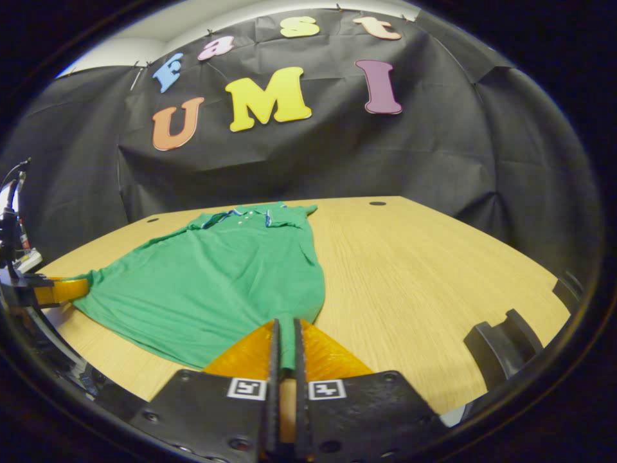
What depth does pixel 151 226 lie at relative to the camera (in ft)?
1.908

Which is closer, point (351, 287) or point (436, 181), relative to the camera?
point (351, 287)

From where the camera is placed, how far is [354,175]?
74.4cm

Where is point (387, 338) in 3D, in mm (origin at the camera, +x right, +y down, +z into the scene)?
(71, 103, 145)

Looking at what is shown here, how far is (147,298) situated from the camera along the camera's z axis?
197mm

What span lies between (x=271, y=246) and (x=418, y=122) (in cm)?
75.0

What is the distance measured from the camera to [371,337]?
0.151m

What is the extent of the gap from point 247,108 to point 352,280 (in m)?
0.837

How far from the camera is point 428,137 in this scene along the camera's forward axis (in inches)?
24.18

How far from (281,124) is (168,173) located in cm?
58.9

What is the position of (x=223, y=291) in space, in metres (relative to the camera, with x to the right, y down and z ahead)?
(-0.101, 0.082, 0.224)

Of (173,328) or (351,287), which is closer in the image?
(173,328)

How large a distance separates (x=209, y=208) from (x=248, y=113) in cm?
50.4

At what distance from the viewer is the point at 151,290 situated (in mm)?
216

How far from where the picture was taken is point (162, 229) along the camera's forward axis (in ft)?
1.753

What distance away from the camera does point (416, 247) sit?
312 mm

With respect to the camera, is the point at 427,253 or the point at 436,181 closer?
the point at 427,253

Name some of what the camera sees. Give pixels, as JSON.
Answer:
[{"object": "dark bracket", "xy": [497, 344]}]
